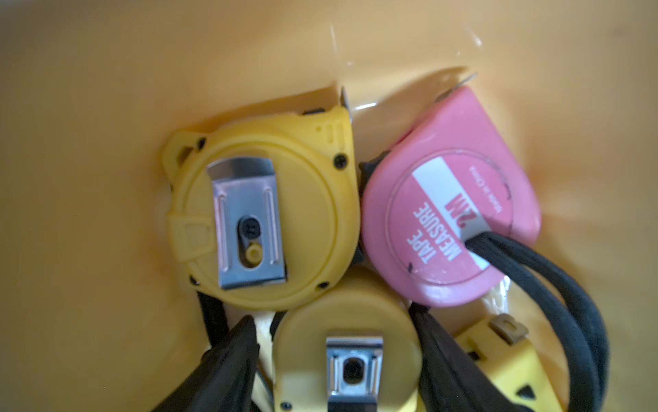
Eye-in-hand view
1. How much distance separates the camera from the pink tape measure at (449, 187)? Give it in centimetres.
about 7.5 cm
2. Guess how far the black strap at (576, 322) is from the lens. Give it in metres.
about 0.066 m
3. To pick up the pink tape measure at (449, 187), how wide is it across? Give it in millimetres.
about 55 mm
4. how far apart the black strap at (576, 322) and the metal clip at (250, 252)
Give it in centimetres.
about 9.7 cm
